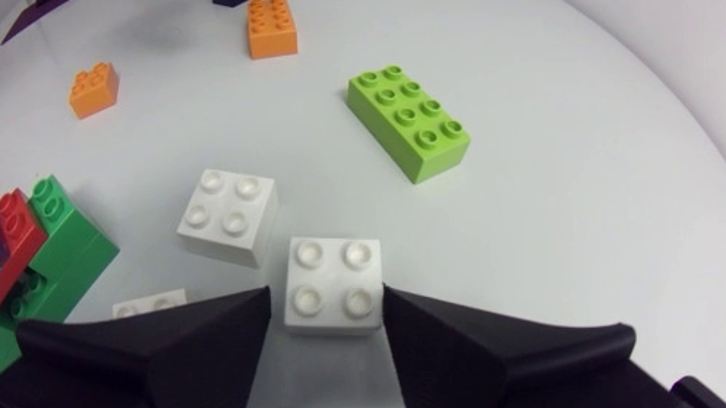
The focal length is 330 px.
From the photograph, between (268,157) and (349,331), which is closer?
(349,331)

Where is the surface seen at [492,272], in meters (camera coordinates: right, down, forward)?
(0.057, 0.030, 0.136)

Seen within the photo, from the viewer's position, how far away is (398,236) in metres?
0.141

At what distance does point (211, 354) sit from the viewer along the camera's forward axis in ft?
0.200

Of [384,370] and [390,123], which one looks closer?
[384,370]

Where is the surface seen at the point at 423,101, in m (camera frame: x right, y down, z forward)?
(0.030, -0.050, 0.156)

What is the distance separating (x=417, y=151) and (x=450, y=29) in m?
0.173

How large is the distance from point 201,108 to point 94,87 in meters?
0.084

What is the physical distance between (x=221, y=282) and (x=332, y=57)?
161mm

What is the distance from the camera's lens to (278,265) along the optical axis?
12.8 centimetres

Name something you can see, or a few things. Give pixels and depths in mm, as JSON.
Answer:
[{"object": "white brick", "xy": [335, 284], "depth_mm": 106}]

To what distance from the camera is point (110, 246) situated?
11.4cm

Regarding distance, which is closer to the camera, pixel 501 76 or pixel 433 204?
pixel 433 204

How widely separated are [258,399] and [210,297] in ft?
0.146

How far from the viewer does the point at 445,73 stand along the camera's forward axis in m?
0.211

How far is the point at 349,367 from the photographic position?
0.110m

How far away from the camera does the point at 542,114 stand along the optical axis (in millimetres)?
202

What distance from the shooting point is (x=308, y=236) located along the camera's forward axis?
0.449 feet
